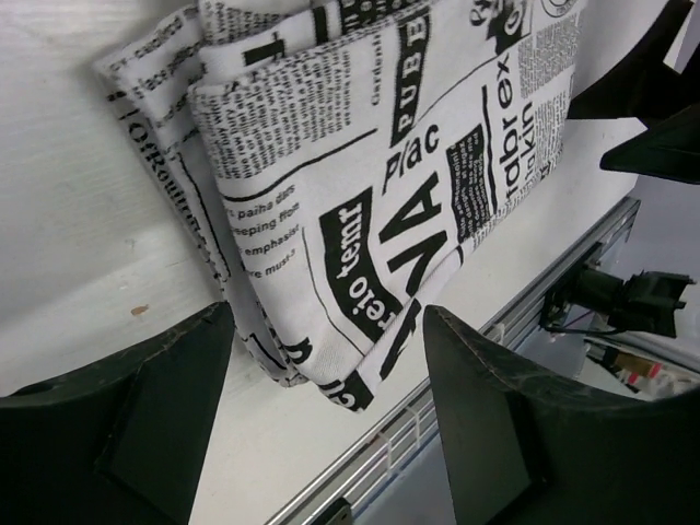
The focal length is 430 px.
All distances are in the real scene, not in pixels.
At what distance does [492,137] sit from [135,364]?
258 millimetres

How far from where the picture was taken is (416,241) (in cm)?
25.2

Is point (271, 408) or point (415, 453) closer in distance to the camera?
point (271, 408)

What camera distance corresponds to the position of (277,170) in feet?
0.51

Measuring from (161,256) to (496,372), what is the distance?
14.0 centimetres

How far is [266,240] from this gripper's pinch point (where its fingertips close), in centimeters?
3.8

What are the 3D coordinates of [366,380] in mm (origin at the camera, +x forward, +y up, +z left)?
(219, -58, -13)

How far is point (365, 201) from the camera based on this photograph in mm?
197

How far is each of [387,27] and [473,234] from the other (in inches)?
6.61

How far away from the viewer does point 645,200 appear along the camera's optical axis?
32.23 inches

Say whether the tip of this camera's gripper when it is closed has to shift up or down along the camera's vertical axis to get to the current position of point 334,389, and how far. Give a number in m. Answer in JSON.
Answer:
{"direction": "down", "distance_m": 0.043}

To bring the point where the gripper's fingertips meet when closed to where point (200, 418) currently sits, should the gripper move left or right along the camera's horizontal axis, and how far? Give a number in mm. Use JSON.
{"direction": "left", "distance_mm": 34}

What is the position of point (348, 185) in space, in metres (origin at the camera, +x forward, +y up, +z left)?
(0.184, 0.035, -0.003)

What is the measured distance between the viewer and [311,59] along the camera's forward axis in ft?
0.47

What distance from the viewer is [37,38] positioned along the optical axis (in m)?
0.12

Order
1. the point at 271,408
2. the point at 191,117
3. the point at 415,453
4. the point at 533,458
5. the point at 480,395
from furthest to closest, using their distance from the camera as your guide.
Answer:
the point at 415,453, the point at 271,408, the point at 191,117, the point at 480,395, the point at 533,458

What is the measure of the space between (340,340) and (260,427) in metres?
0.09

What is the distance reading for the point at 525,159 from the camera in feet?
1.05

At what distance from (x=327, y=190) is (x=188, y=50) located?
7.1cm

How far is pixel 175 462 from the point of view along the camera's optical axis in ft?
0.34

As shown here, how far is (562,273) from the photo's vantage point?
616 millimetres

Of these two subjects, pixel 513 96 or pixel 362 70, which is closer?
pixel 362 70

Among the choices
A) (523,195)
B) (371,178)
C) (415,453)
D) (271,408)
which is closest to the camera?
(371,178)

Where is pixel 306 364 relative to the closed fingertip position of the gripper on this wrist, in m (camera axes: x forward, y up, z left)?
(0.049, -0.029, 0.011)

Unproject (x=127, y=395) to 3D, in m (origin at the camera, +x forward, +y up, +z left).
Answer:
(0.080, -0.024, 0.040)

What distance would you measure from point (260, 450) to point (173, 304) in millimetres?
132

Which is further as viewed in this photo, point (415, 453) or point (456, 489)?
point (415, 453)
